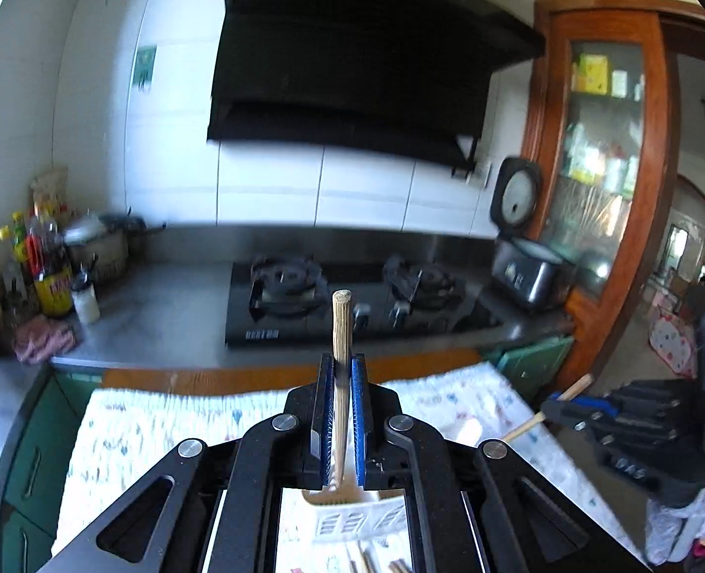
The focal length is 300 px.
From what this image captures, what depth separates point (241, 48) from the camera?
593 mm

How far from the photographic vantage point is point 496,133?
1024 mm

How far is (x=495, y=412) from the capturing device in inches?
19.00

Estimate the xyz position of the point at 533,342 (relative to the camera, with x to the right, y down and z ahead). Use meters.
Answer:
(0.555, 0.171, 0.803)

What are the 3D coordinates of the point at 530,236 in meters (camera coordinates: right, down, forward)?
(0.754, -0.211, 1.118)

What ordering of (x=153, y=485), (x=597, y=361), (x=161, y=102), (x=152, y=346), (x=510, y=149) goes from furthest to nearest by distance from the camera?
(x=510, y=149), (x=597, y=361), (x=161, y=102), (x=152, y=346), (x=153, y=485)

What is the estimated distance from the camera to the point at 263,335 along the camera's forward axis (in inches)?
24.76

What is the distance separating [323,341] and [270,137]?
58.7 cm

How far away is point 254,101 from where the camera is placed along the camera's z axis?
70.6 cm

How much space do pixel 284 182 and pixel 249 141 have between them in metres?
0.178

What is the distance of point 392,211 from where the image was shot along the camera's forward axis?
42.11 inches

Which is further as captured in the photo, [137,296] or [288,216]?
[288,216]

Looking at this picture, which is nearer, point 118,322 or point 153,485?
point 153,485

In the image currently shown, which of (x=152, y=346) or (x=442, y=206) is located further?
(x=442, y=206)

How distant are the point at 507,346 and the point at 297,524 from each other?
70.5 centimetres

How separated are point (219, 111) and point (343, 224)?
0.560 m

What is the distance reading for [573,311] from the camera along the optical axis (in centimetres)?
92.2

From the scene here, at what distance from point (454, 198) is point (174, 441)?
3.812 ft

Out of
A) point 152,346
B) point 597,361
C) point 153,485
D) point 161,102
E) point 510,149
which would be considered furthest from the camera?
point 510,149

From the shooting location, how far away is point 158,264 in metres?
0.833

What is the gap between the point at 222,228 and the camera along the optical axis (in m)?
0.895

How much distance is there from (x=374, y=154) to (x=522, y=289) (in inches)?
26.32

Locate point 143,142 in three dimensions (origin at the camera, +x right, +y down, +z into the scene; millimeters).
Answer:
(-642, -446, 700)
